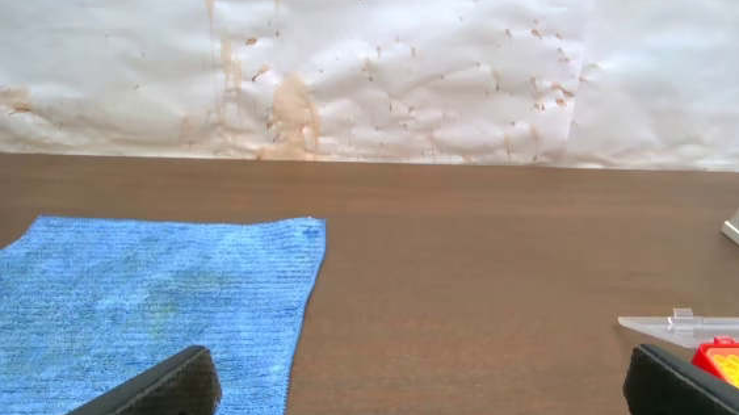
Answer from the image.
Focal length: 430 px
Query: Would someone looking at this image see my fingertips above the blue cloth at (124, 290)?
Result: No.
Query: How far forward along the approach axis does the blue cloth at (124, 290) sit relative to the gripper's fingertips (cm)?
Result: About 20.1 centimetres.
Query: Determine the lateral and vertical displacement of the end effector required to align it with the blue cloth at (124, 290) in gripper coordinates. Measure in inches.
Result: Move 10.0 inches left and 5.6 inches down.
